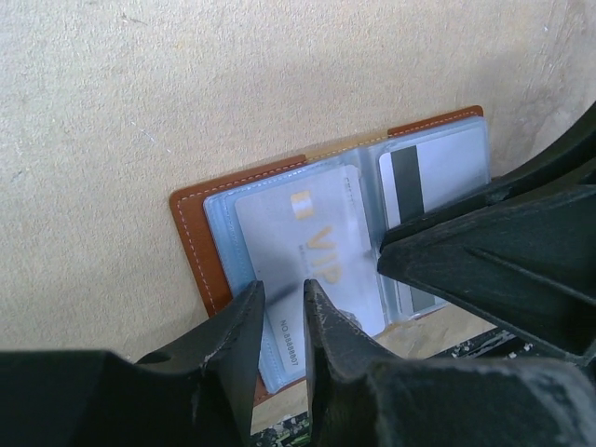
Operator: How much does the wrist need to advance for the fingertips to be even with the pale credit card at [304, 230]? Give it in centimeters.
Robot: 2.0 centimetres
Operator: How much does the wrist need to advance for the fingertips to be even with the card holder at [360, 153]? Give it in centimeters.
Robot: 4.6 centimetres
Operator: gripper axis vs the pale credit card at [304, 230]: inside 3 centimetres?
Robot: yes
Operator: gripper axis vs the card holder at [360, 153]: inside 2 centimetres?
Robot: no
